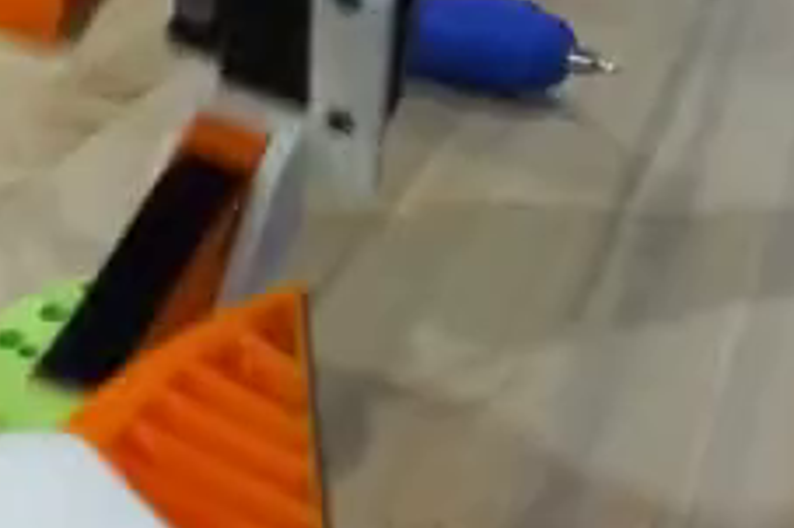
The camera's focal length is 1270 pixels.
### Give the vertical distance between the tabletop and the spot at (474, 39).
32 millimetres

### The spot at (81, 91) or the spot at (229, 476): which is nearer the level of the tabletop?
the spot at (81, 91)

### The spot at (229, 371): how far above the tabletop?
192 millimetres

